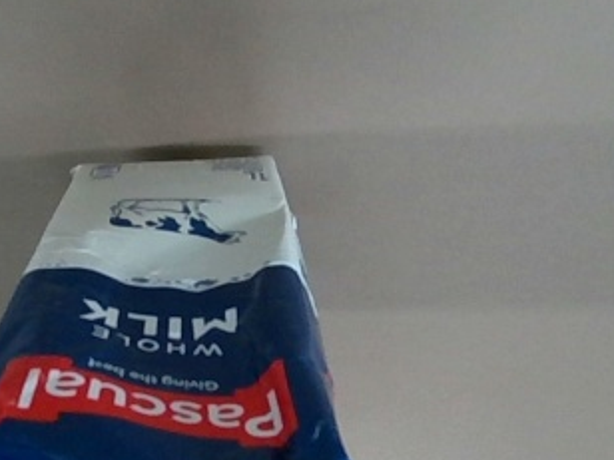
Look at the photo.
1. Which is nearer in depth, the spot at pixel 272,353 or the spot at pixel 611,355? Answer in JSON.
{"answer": "spot at pixel 272,353"}
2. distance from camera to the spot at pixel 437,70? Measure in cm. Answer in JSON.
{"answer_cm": 30.4}
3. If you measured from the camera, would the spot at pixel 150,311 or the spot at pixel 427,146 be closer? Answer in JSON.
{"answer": "spot at pixel 150,311"}
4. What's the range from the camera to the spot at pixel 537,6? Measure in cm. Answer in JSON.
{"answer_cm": 29.6}
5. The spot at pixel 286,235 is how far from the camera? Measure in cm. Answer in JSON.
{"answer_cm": 21.2}
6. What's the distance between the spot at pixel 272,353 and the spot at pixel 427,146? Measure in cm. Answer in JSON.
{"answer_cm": 18.3}
